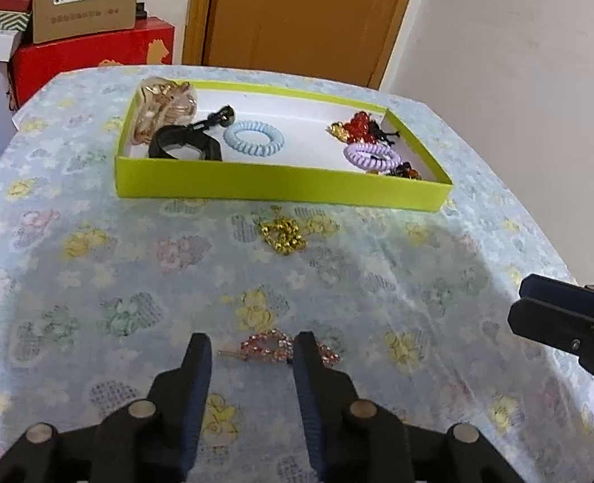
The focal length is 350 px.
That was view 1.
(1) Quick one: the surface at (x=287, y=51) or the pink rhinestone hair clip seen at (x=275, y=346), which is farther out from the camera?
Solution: The surface at (x=287, y=51).
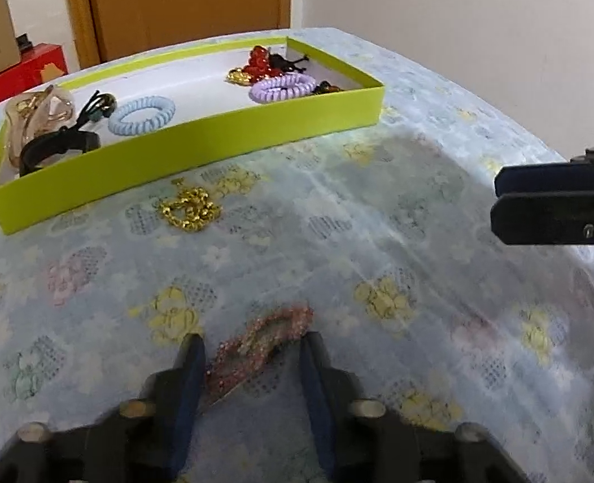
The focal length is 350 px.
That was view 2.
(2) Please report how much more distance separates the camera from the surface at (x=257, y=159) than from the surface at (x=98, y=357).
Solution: Approximately 9.6 cm.
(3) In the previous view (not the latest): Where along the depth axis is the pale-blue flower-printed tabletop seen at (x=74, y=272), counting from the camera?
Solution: Approximately 16.8 cm.
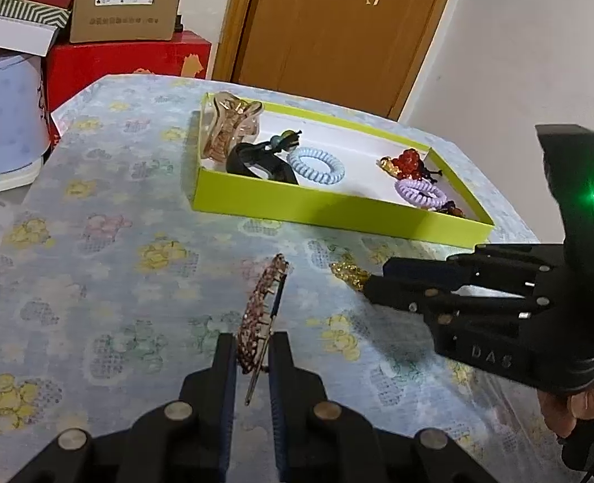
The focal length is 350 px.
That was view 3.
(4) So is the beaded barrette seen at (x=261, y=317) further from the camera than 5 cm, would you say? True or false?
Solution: True.
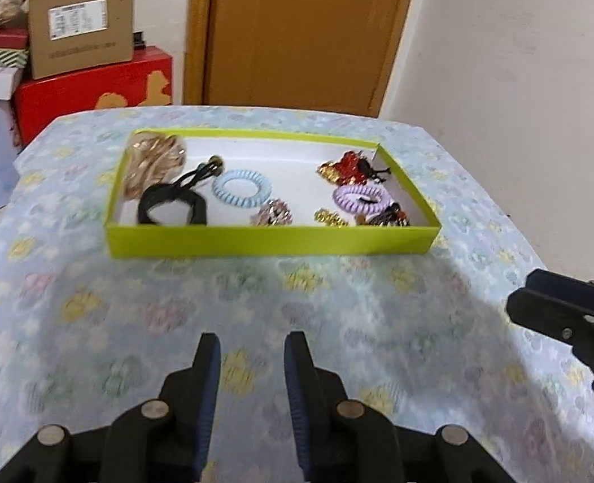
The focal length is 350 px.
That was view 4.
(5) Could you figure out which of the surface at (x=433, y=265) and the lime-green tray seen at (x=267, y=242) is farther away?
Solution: The surface at (x=433, y=265).
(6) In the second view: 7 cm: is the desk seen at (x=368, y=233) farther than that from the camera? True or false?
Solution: True.
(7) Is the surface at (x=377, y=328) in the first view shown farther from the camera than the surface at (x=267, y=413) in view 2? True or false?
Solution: True.
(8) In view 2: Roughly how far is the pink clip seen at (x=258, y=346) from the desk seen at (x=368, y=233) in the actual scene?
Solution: Approximately 8.4 cm.
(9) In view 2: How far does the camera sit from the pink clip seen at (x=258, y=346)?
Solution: Approximately 12.3 cm.
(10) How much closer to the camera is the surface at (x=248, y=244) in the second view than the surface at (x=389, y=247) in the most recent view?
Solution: 13.1 cm.
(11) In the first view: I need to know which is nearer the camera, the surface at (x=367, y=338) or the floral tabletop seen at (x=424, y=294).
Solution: The surface at (x=367, y=338).
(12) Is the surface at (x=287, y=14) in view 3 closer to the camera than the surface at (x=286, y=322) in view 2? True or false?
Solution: False.
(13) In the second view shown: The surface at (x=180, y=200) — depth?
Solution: Approximately 17.9 cm.
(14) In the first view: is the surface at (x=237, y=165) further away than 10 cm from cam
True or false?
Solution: True.
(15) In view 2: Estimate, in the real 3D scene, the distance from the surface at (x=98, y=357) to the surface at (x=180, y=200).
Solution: Approximately 9.4 cm.
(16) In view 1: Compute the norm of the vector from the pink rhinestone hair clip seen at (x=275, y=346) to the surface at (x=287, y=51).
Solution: Approximately 114.6 cm.
